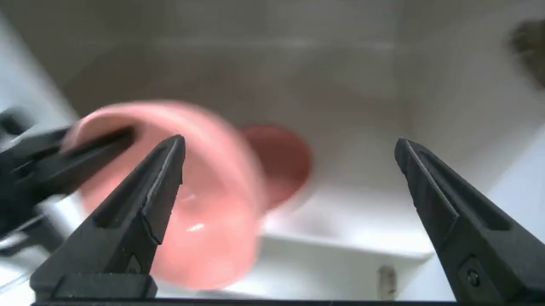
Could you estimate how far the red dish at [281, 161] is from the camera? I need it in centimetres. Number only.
40.1
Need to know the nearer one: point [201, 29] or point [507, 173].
point [507, 173]
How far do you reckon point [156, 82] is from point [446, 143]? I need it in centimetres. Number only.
56.6
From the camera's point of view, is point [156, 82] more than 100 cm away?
no
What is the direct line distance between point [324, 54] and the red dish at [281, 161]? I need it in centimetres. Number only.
35.3
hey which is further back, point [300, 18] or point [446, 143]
point [300, 18]
